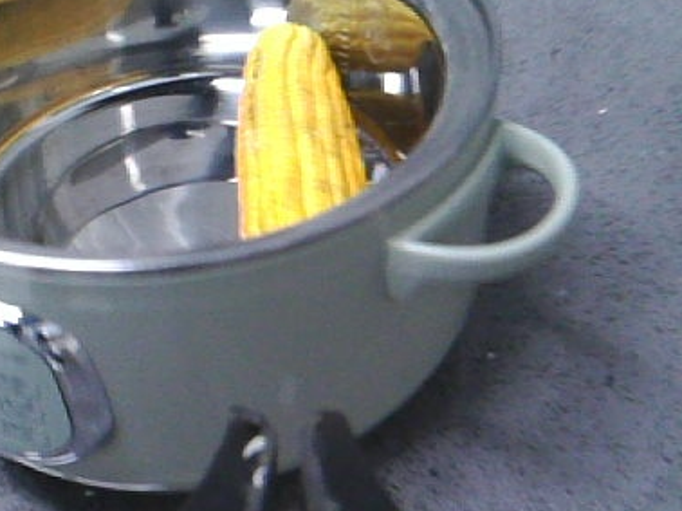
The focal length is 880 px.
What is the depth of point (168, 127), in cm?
42.7
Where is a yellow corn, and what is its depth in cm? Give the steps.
Position in the image: (300, 154)
Edge pixels: (237, 132), (356, 127)
Apparent span = √((356 − 237)² + (132 − 127)²) = 119 px
Real span ≈ 4.7 cm
Distance from the camera = focal length × real span ÷ apparent span = 880 × 4.7 ÷ 119 = 34.8 cm
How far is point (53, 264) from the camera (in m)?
0.239
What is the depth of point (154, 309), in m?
0.244
